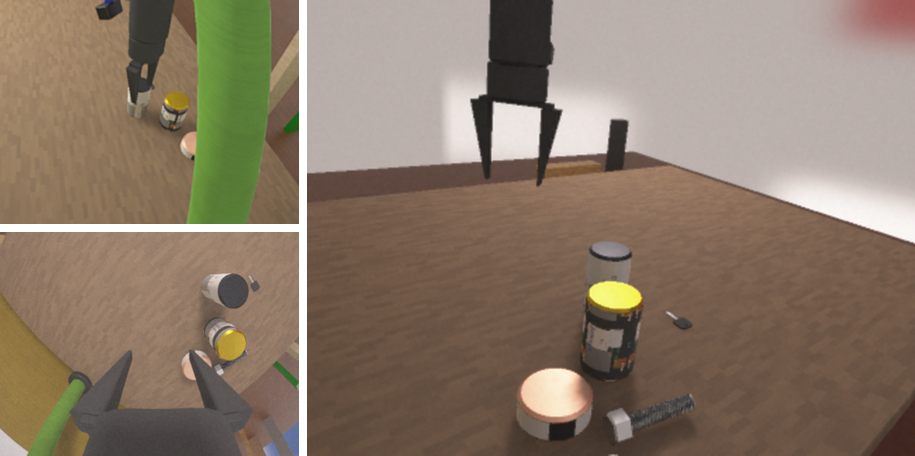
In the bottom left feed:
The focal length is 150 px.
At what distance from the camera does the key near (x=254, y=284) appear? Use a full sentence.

The image puts the key near (x=254, y=284) at a depth of 0.313 m.

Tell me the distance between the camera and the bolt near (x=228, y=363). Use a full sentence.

From the lens, the bolt near (x=228, y=363) is about 0.398 m away.

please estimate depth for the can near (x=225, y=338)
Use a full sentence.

The distance from the camera to the can near (x=225, y=338) is 0.274 m.

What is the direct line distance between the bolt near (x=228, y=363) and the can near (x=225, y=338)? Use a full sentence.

As the crow flies, the bolt near (x=228, y=363) to the can near (x=225, y=338) is 0.163 m.

